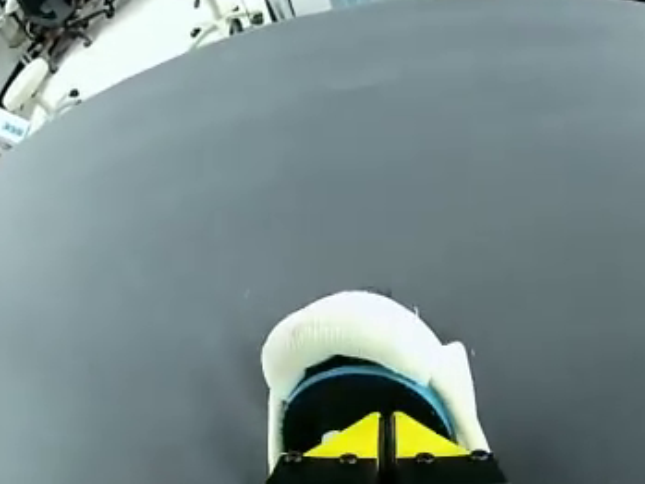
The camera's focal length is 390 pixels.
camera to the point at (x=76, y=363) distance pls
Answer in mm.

255 millimeters

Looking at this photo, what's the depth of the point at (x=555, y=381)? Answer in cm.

17.4 centimeters

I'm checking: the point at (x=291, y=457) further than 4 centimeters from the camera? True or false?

True

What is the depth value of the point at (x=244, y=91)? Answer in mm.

329 millimeters

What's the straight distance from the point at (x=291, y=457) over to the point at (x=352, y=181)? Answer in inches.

7.8 inches

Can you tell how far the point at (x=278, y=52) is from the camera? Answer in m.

0.345 meters

